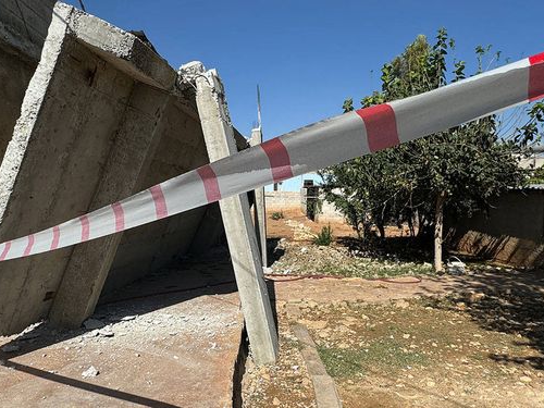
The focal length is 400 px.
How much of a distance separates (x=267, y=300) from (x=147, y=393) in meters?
1.56

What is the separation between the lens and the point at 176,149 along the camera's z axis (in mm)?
6868

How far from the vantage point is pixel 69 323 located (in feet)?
14.6

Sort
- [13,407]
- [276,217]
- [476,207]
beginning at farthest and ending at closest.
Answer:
1. [276,217]
2. [476,207]
3. [13,407]

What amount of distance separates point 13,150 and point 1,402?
1914 mm

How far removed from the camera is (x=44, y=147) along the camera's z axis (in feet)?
11.4

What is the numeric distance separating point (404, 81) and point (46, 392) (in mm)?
9867

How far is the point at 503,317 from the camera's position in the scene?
6.12 meters

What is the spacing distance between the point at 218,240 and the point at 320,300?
6.72 meters

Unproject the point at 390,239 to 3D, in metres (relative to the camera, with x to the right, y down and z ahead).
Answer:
(4.33, 1.32, 14.75)

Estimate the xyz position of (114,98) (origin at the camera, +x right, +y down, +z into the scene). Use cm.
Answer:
(-161, -108, 412)

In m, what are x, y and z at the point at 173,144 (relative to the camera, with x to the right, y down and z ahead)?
(-1.63, -0.99, 6.68)

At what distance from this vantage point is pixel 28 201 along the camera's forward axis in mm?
3530

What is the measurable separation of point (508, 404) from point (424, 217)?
9798 millimetres

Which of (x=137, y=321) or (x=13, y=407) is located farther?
(x=137, y=321)

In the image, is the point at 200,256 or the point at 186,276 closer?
the point at 186,276

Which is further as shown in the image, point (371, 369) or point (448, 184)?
point (448, 184)

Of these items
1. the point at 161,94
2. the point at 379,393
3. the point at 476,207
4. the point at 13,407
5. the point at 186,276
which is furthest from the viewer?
the point at 476,207

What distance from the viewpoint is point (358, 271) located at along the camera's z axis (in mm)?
9869

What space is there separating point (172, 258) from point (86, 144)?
550 centimetres

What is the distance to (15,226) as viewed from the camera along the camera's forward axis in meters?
3.48

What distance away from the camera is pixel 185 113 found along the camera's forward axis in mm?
6414

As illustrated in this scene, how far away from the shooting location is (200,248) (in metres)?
11.1
